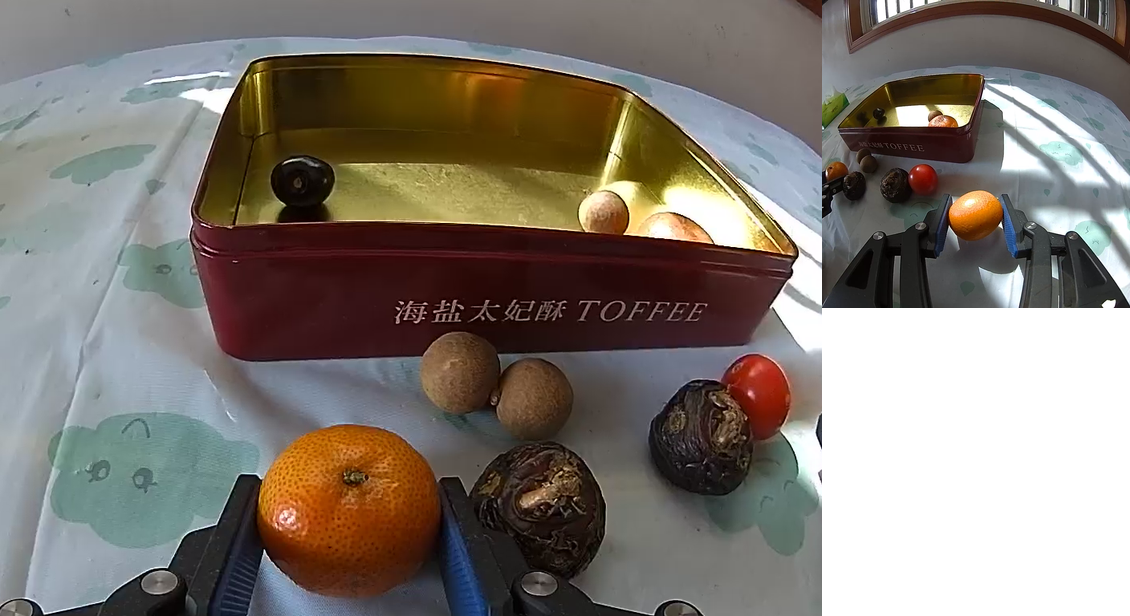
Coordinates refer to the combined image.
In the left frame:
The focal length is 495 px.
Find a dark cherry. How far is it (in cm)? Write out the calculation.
Pixel: (302, 179)
Opposite edges: (269, 182), (334, 182)
Apparent size = 334 - 269 = 65 px
Actual size ≈ 2.8 cm
Depth = focal length * actual size / apparent size = 495 * 2.8 / 65 = 21.3 cm
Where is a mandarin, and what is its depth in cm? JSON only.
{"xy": [349, 508], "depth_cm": 9.5}
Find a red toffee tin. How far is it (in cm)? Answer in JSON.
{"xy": [492, 307], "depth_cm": 14.6}
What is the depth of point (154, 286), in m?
0.182
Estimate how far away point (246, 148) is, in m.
0.236
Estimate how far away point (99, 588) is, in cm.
10.9
